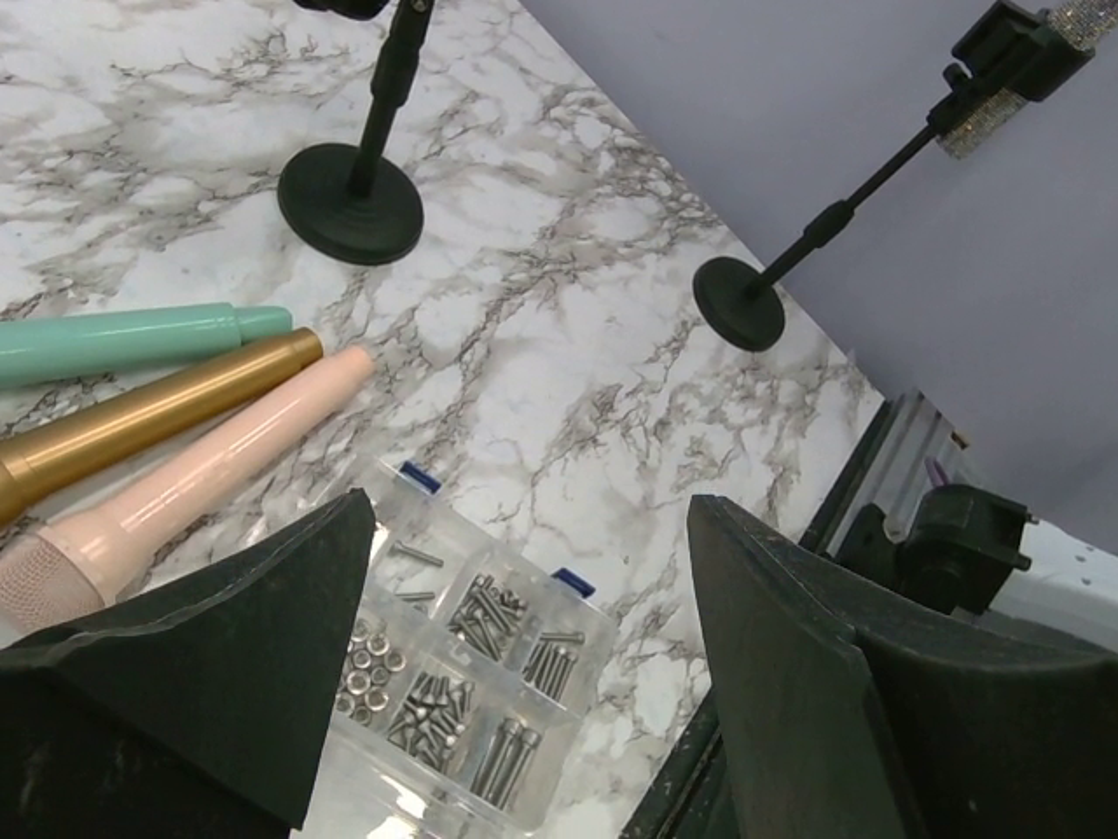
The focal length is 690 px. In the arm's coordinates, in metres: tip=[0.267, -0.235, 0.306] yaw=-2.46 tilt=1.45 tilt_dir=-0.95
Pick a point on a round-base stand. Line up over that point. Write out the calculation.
Round-base stand: at (374, 228)
Spot straight below the gripper: (315, 717)
Gap right in the image ≈ -0.023 m (measured parallel to the ground, though from here the point appears right of the landing spot)
Gap up in the image ≈ 0.340 m
Image right, in the arm's axes = (cos(yaw), sin(yaw)) = (cos(-2.46), sin(-2.46)) = (-0.777, -0.630)
Image up, in the arm's axes = (-sin(yaw), cos(yaw)) = (0.630, -0.777)
Move = gap right · image right + gap up · image up = -0.023 · (-0.777, -0.630) + 0.340 · (0.630, -0.777) = (0.232, -0.250) m
Target = tip + move = (0.267, -0.235) + (0.232, -0.250) = (0.499, -0.485) m
Length of the move = √(0.232² + (-0.250)²) = 0.341 m
Lined up to begin with (within 0.02 m)? 0.341 ≥ 0.02, so no
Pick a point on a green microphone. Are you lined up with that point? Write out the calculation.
Green microphone: at (88, 345)
Spot straight below the gripper: (315, 717)
Gap right in the image ≈ -0.159 m
Gap up in the image ≈ 0.173 m
Image right, in the arm's axes = (cos(yaw), sin(yaw)) = (cos(-2.46), sin(-2.46)) = (-0.777, -0.630)
Image up, in the arm's axes = (-sin(yaw), cos(yaw)) = (0.630, -0.777)
Move = gap right · image right + gap up · image up = -0.159 · (-0.777, -0.630) + 0.173 · (0.630, -0.777) = (0.233, -0.034) m
Target = tip + move = (0.267, -0.235) + (0.233, -0.034) = (0.500, -0.269) m
Length of the move = √(0.233² + (-0.034)²) = 0.235 m
Lined up (within 0.02 m)? 0.235 ≥ 0.02, so no
